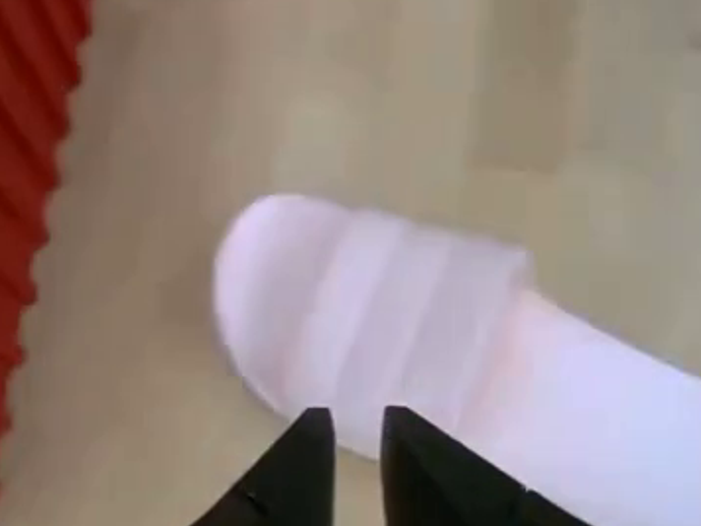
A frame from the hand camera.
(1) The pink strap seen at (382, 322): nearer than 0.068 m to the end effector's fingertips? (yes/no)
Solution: no
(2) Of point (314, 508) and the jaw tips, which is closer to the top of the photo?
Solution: the jaw tips
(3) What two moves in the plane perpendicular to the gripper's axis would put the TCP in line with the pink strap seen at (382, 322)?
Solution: right 0.029 m, down 0.026 m
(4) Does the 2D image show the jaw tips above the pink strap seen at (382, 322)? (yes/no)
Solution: no
